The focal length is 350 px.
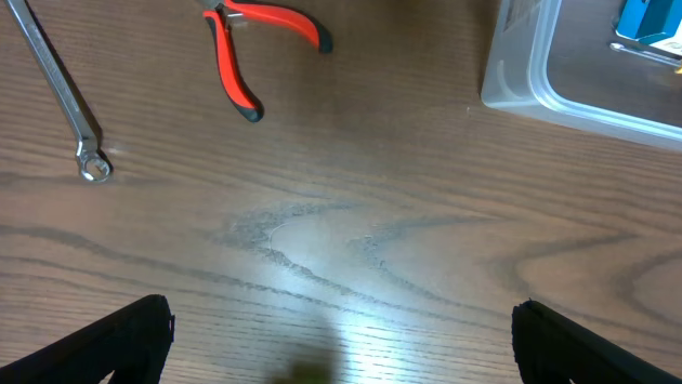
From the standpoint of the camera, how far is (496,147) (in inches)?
10.40

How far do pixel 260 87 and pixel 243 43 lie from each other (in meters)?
0.033

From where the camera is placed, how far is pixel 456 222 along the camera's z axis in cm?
27.2

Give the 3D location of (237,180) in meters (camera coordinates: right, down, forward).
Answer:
(-0.078, -0.009, 0.266)

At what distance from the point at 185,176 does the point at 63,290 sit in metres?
0.138

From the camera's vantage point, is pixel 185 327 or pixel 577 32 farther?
pixel 185 327

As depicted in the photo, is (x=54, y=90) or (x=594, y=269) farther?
(x=594, y=269)

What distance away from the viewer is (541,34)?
0.165 meters

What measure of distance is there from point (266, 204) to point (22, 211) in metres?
0.189

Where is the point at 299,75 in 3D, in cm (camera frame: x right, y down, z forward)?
(-3.0, -8.5, 25.6)

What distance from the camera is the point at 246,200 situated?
0.882ft

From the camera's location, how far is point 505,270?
27.7 centimetres

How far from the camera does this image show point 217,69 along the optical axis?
0.255m

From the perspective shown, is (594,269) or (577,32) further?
(594,269)

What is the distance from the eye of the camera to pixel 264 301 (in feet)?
0.918

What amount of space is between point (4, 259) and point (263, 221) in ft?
0.675

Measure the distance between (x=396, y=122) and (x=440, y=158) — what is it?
0.140 ft

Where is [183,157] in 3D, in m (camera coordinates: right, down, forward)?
(-0.118, -0.026, 0.264)

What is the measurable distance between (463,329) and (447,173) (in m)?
0.128

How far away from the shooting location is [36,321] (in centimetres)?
28.2

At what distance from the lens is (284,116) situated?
260 mm
